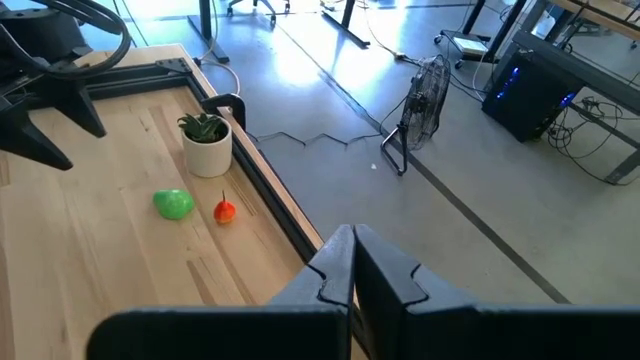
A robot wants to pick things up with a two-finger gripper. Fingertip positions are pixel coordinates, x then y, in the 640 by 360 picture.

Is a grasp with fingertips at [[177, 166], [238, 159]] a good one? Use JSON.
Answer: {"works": false, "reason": "slips"}

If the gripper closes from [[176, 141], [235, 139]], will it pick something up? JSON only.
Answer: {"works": true}

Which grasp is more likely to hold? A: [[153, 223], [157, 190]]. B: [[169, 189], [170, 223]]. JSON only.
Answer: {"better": "B", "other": "slips"}

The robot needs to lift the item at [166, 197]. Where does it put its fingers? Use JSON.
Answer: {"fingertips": [[148, 200], [197, 203]]}

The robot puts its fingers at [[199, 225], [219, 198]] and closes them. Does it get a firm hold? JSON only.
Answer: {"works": false, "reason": "slips"}

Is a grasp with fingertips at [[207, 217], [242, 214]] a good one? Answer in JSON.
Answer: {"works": true}

